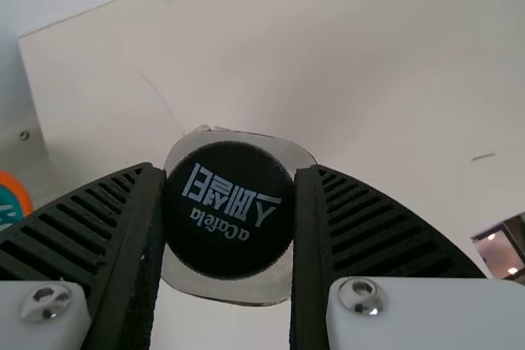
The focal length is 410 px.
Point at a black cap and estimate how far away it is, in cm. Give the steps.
Location: (230, 193)
Edge pixels: (228, 141), (228, 278)
Apparent size = 278 - 141 = 137 px
Real size: about 3.8 cm
Depth = focal length * real size / apparent size = 410 * 3.8 / 137 = 11.4 cm
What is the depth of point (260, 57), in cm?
41.7
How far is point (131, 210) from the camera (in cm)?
10.2
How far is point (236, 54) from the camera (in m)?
0.419
